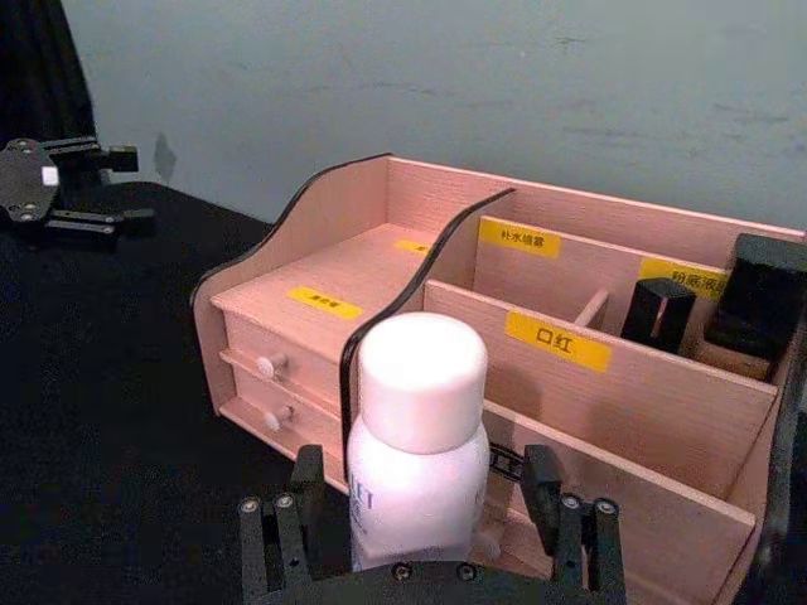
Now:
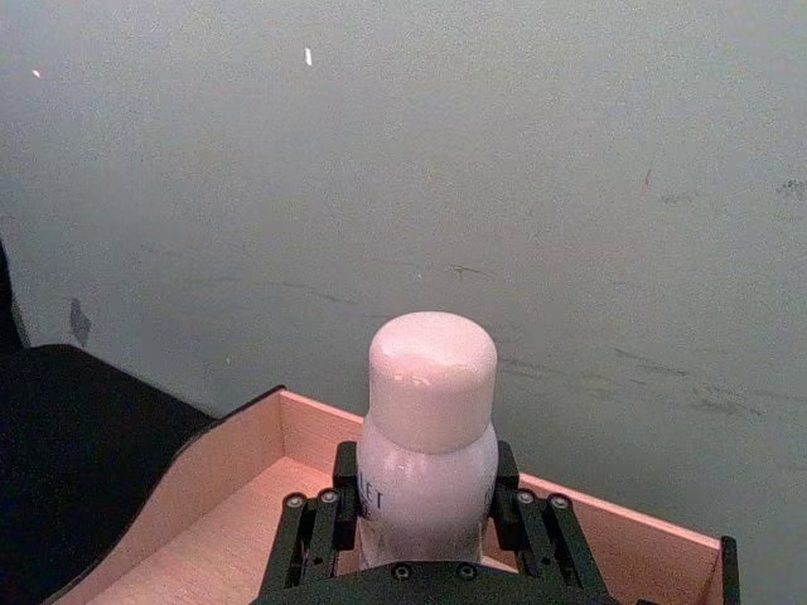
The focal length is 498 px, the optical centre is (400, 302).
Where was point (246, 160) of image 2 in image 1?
out of view
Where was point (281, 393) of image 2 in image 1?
[389, 159]
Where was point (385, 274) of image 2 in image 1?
[488, 58]
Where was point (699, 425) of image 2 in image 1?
[788, 172]
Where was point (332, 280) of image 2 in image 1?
[432, 72]
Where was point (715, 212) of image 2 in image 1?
out of view
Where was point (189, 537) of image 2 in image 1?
[322, 258]
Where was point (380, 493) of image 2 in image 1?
moved
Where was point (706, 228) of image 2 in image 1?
out of view
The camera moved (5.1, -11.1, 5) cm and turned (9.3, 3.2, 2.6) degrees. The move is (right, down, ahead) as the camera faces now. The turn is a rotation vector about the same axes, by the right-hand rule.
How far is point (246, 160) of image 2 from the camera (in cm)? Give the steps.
Match in image 1: out of view, so can't triangulate
Estimated depth: about 42.4 cm
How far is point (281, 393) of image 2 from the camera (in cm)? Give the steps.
Match in image 1: (389, 159)
Lens distortion: small
Corrected for the turn = (389, 159) rotated by (-9.3, -3.2, -2.6) degrees = (357, 244)
Shift in y = 244 - 393 = -149 px
Pixels from centre = 244 - 302 = -58 px
Depth = (focal length * move down - pixels from centre * move ahead) / shift = (498 * (-11.1) - (-58) * 5) / (-149) = (-5527.8 - (-290)) / (-149) = -5237.8 / (-149) = 35.2 cm
